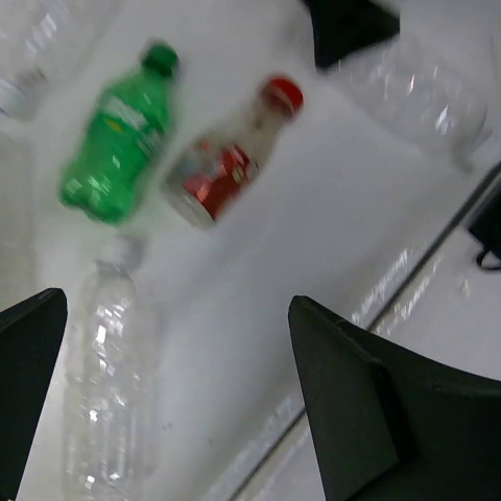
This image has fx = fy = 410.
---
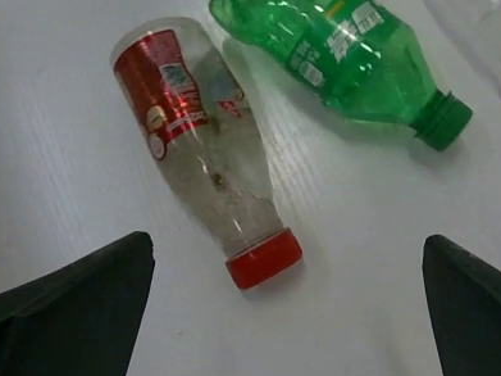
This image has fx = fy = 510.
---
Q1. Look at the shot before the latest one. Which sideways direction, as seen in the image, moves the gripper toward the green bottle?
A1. left

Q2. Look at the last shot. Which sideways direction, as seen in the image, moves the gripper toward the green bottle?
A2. right

